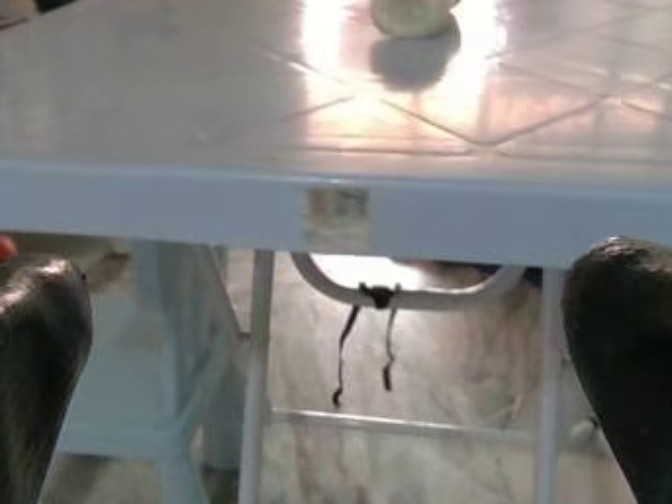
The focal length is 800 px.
Q: Is the surface at 40,385 nearer than 1 inch to the camera or not? (yes/no)
A: no
Q: Which is closer to where the photo was taken from, the surface at 198,281 or the surface at 130,151?
A: the surface at 130,151
Q: Depth reading at the surface at 198,491?
A: 36.8 inches
Q: Depth to the surface at 463,134, please.
A: 15.9 inches
Q: How far into the scene is the surface at 169,302, counting from the camera?
A: 33.3 inches
